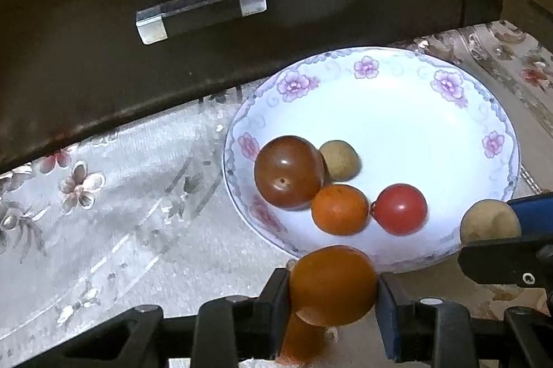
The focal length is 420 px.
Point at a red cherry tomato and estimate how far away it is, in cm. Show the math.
Pixel: (399, 209)
Edge pixels: (382, 191), (420, 228)
Span in pixels = sqrt((420 - 382)^2 + (228 - 191)^2) = 53 px
Real span ≈ 3.0 cm
Depth = focal length * real span / span in pixels = 420 * 3.0 / 53 = 23.8 cm
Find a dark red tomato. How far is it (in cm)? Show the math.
Pixel: (288, 172)
Edge pixels: (261, 148), (316, 195)
Span in pixels = sqrt((316 - 261)^2 + (195 - 148)^2) = 72 px
Real span ≈ 4.1 cm
Depth = focal length * real span / span in pixels = 420 * 4.1 / 72 = 23.9 cm
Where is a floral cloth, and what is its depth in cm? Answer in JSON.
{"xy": [78, 219], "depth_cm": 25.8}
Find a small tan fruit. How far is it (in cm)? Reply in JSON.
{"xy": [339, 159], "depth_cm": 24.9}
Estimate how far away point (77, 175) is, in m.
0.278
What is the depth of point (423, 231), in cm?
23.4
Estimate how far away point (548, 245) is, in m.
0.124
